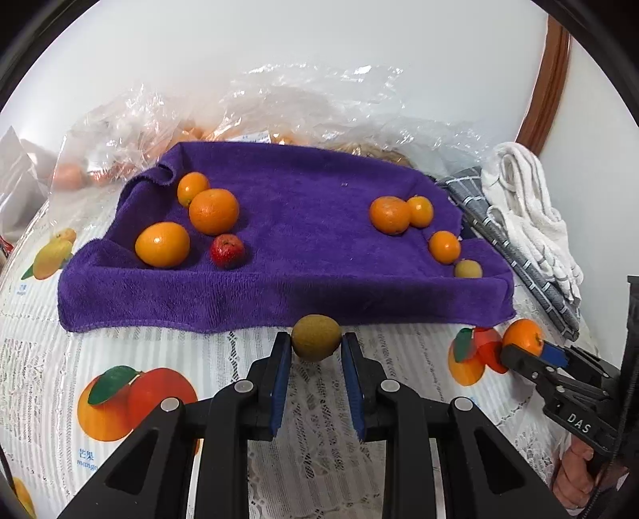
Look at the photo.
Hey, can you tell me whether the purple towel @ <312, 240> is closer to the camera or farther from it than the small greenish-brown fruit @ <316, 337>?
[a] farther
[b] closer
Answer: a
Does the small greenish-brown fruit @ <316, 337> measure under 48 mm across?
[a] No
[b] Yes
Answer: b
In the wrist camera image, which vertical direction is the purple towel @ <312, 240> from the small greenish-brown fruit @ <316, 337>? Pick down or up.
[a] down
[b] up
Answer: b
